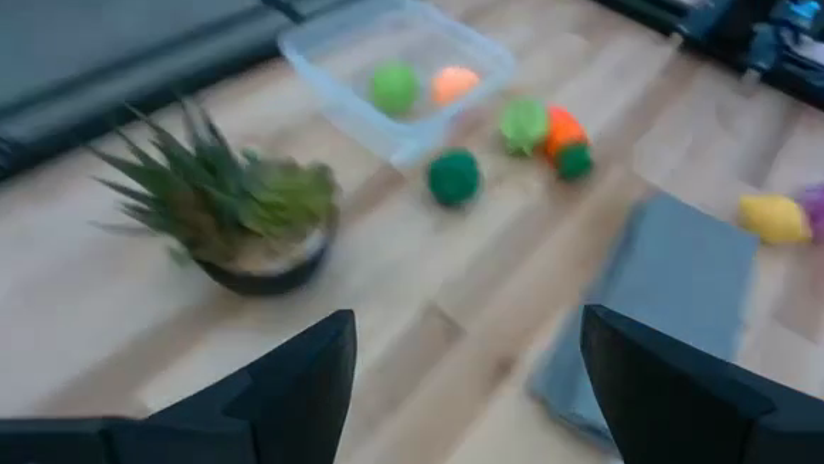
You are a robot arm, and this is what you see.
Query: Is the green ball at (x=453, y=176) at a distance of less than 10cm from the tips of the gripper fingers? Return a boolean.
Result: False
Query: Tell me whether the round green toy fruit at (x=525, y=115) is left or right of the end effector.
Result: right
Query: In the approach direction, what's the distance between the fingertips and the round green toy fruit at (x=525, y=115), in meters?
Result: 0.364
